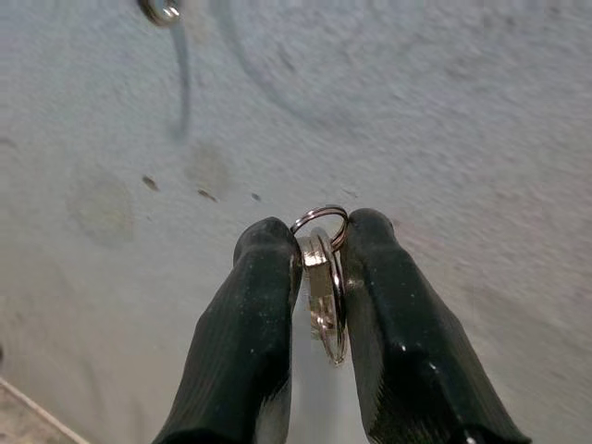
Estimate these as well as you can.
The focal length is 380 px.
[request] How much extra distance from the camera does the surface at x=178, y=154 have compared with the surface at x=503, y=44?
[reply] 6.9cm.
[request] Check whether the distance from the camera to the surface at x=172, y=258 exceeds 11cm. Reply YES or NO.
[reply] YES.
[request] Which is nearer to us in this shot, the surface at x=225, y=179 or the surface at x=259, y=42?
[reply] The surface at x=259, y=42.
